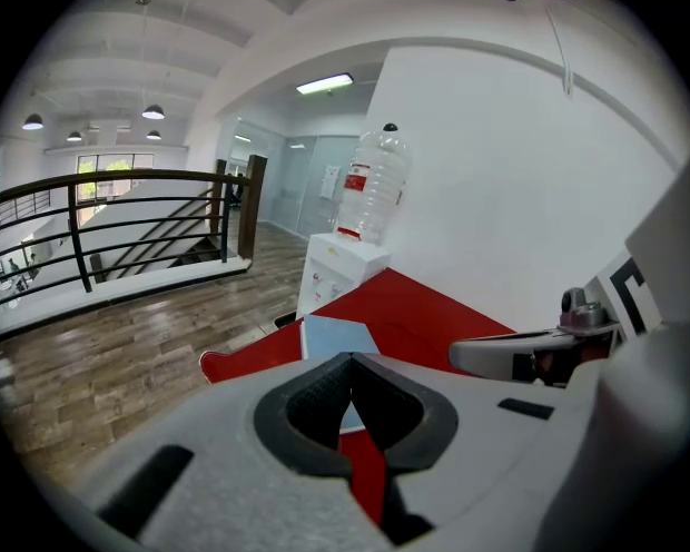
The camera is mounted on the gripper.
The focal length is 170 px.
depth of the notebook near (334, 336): 308 millimeters.
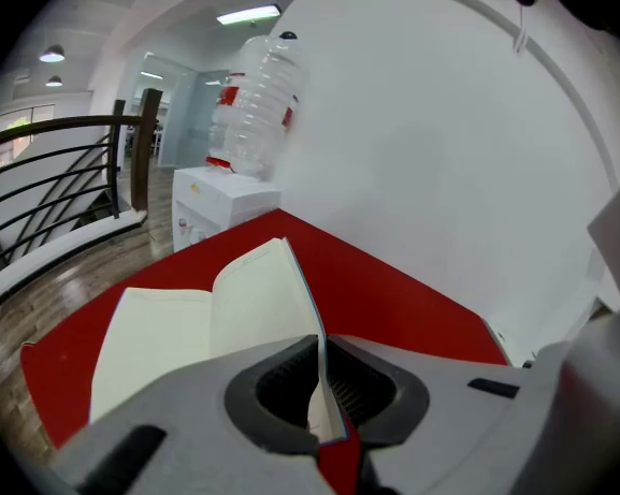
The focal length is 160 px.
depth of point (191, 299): 199 millimeters.
